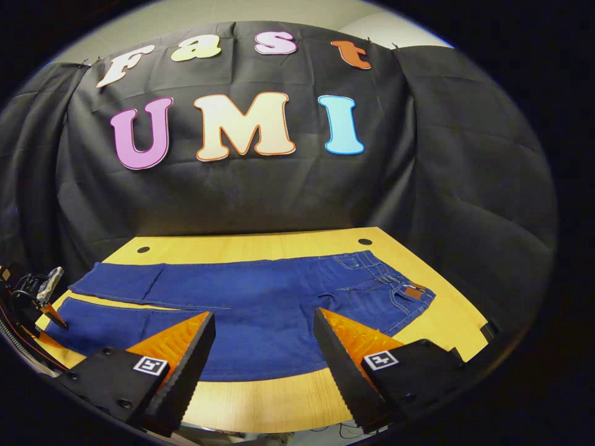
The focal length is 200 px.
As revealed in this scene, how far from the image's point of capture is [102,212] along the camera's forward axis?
0.540 meters

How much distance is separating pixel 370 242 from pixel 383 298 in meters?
0.341

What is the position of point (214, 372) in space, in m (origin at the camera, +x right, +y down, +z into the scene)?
(-0.113, 0.263, 0.202)

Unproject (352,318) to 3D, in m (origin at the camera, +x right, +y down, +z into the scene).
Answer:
(0.120, 0.212, 0.348)

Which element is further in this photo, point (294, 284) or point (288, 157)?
point (288, 157)

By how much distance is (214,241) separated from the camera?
2.245 ft

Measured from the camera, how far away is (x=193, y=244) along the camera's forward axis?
0.646 m

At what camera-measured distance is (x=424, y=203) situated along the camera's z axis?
0.901 metres

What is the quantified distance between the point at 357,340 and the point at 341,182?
2.512 ft

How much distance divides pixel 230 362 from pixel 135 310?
258mm

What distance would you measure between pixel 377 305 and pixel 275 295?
0.756ft

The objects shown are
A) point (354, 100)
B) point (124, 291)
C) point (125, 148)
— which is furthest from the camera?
point (354, 100)

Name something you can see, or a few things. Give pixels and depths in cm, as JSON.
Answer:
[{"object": "waist", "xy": [392, 287], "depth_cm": 42.8}, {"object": "jeans", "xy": [250, 309], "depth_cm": 36.5}, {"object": "yellow wooden table", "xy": [262, 244], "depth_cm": 68.2}]

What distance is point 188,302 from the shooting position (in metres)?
0.358

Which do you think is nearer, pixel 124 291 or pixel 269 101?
pixel 124 291

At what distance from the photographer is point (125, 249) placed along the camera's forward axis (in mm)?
555

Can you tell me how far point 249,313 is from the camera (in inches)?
13.87

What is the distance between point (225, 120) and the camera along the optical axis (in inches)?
23.63
